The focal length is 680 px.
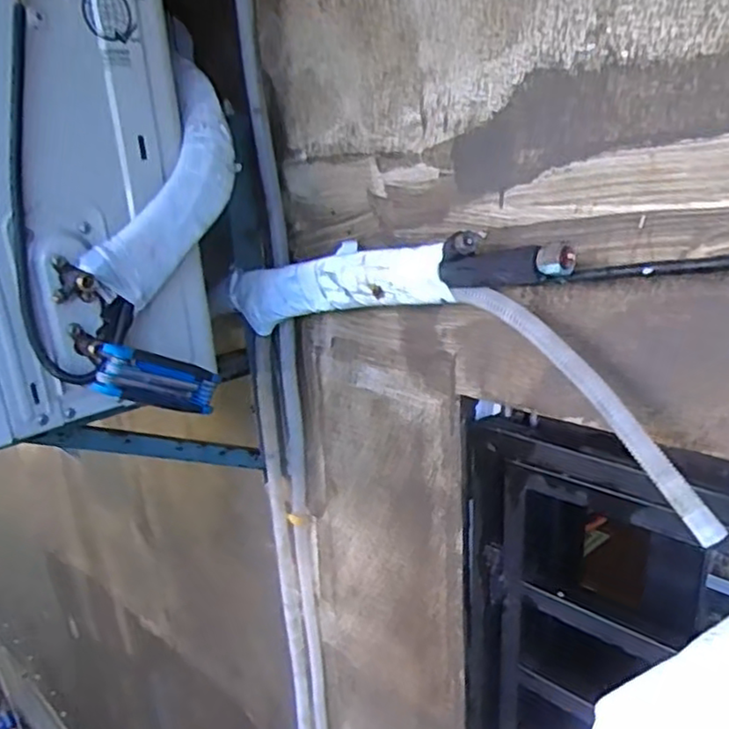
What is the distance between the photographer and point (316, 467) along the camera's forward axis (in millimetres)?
897

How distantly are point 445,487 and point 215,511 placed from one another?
2.002 ft

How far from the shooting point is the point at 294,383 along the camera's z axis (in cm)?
85.9

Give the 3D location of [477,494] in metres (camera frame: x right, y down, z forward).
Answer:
(0.116, 0.137, 0.709)

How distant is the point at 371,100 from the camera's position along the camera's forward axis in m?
0.68

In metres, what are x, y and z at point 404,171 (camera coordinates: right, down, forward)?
(0.036, -0.178, 0.668)

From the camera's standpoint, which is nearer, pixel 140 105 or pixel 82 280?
pixel 82 280

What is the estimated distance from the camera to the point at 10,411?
0.58 meters

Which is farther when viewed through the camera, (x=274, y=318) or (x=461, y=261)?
(x=274, y=318)

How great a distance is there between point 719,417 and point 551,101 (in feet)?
0.87

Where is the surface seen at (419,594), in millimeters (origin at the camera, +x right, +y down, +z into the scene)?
(66, 281, 814)

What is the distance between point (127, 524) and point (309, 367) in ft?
3.04

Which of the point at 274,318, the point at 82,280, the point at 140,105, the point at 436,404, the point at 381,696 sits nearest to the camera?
the point at 82,280

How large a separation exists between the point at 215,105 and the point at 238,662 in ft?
3.42

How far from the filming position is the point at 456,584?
768 mm

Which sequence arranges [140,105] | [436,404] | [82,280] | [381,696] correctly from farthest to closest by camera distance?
[381,696], [436,404], [140,105], [82,280]

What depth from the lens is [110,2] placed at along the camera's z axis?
0.60 meters

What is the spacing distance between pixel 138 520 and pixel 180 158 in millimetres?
1037

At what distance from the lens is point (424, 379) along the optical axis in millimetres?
721

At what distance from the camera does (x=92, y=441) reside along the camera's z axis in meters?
0.74

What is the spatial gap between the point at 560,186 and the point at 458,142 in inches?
4.25

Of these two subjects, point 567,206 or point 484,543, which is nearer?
point 567,206

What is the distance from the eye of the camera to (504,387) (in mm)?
641
